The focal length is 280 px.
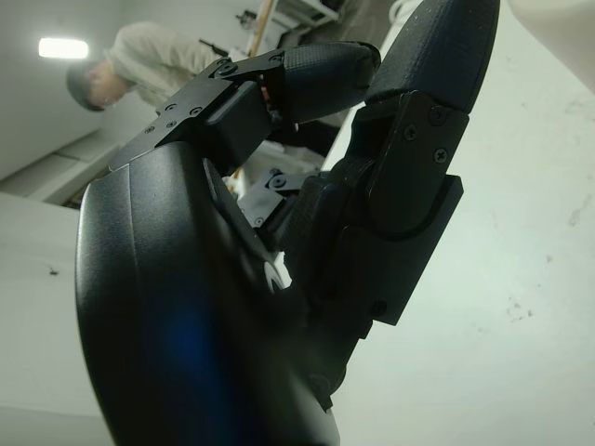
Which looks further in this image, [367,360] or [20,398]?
[20,398]

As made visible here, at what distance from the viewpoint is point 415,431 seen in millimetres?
215

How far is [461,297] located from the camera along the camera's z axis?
214 millimetres

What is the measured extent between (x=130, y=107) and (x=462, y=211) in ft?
9.203

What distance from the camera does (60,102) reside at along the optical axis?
1.924 metres

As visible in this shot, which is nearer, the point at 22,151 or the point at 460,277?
the point at 460,277

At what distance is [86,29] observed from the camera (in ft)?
5.969

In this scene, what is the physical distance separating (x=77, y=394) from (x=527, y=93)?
179.0 centimetres

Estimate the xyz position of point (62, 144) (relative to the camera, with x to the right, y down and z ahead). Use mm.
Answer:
(-1776, -557, 2134)

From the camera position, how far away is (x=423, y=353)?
23.0 centimetres

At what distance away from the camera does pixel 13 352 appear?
1201 mm

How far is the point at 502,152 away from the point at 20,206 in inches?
92.16

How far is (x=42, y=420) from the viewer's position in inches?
43.23

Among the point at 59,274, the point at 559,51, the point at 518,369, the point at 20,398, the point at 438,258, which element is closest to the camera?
the point at 559,51

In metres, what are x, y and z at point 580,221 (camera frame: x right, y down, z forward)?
(0.169, 0.003, 0.157)

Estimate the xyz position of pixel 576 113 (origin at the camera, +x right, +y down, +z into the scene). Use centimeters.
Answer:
(18.5, -6.6, 17.3)

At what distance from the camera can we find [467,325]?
0.667 feet

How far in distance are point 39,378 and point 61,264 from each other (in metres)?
0.626

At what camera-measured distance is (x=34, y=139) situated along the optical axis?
188.7 cm

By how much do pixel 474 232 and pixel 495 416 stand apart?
12.4 centimetres

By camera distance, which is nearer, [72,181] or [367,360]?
[367,360]

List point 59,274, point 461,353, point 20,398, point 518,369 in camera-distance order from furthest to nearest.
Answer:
1. point 59,274
2. point 20,398
3. point 461,353
4. point 518,369
